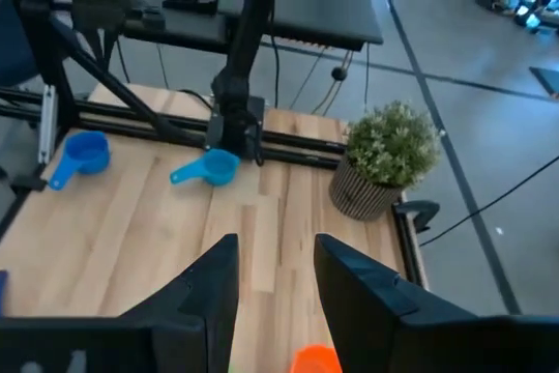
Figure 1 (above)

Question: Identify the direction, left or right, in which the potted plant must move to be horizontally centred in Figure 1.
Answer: left

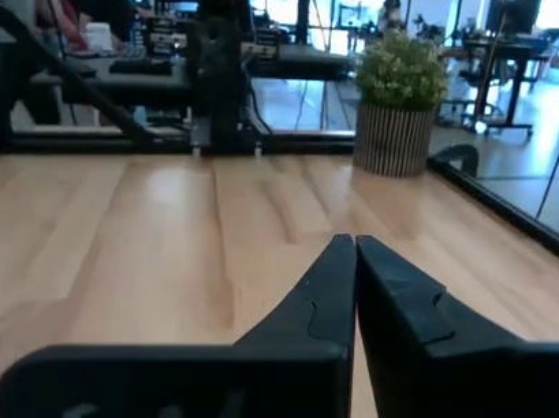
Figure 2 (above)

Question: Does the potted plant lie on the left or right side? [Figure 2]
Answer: right

